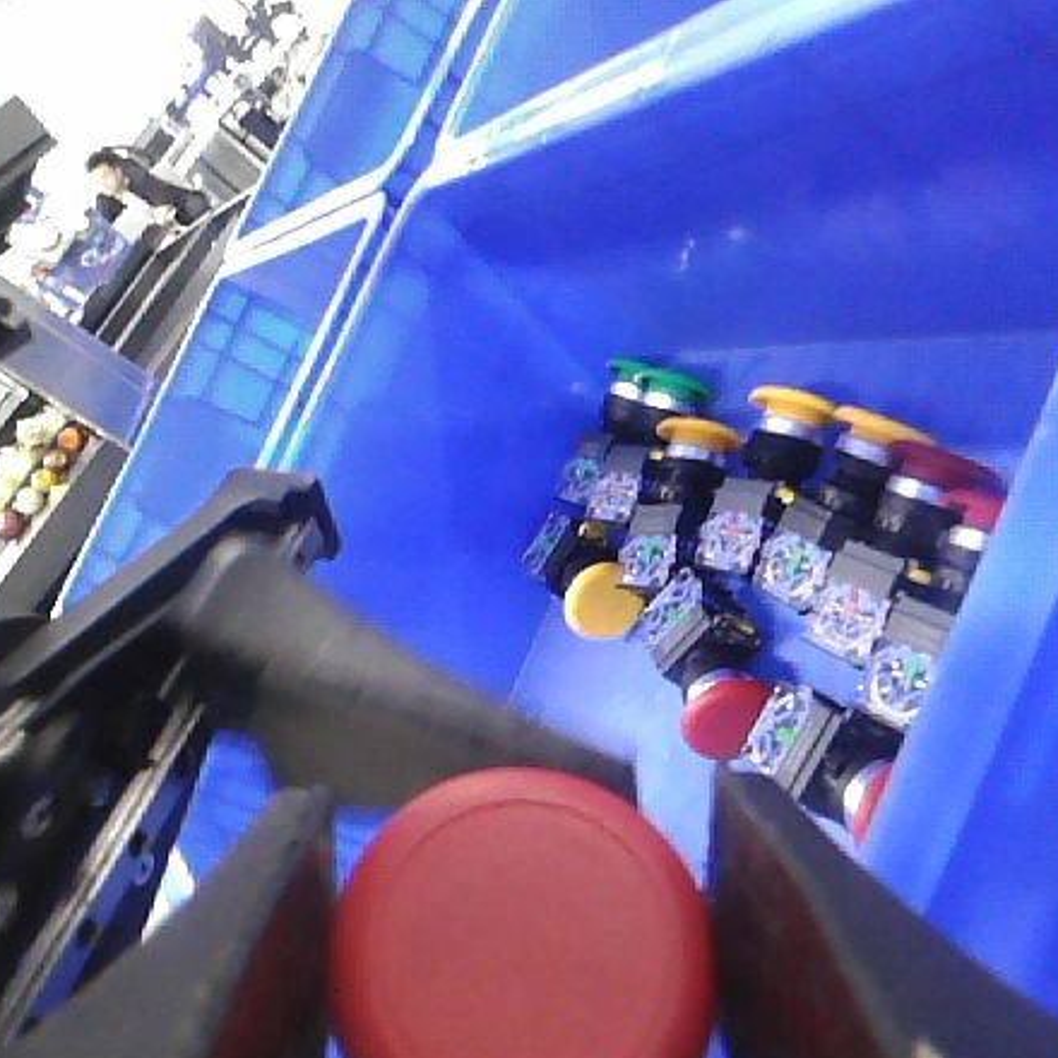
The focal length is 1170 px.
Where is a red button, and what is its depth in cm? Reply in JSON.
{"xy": [520, 963], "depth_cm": 9.7}
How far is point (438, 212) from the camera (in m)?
0.537
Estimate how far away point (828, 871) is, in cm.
9.2
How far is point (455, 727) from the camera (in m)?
0.170
